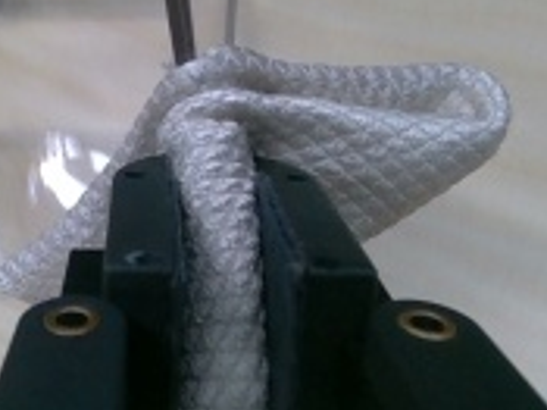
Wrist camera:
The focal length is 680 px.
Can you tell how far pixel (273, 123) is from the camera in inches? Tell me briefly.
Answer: 4.2 inches, roughly.
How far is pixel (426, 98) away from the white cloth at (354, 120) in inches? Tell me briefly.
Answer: Approximately 1.0 inches.
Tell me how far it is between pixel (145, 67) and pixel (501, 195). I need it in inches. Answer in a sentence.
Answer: They're about 4.0 inches apart.
